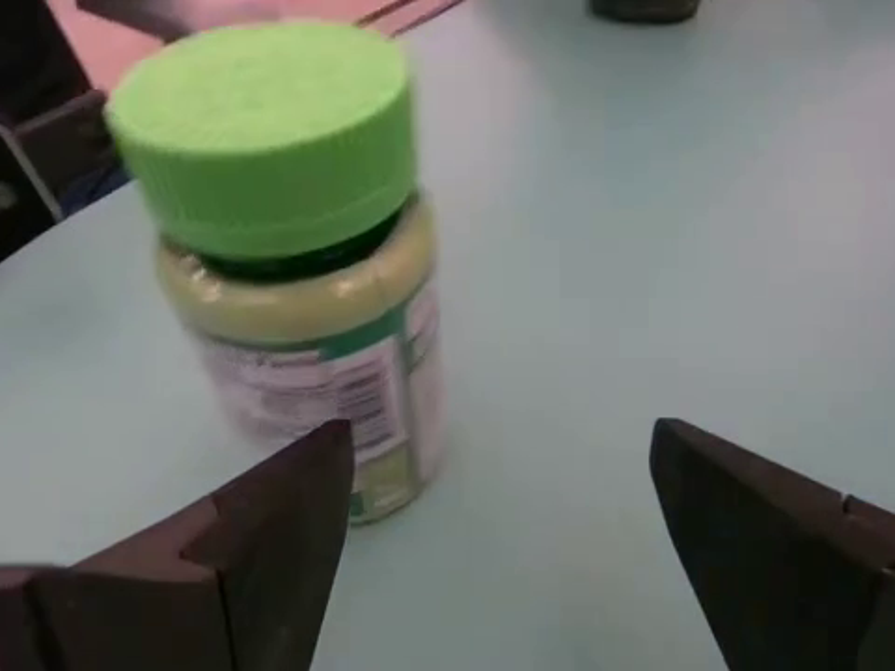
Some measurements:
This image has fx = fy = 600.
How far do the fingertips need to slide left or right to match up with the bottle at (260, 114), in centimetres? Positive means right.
-3.4
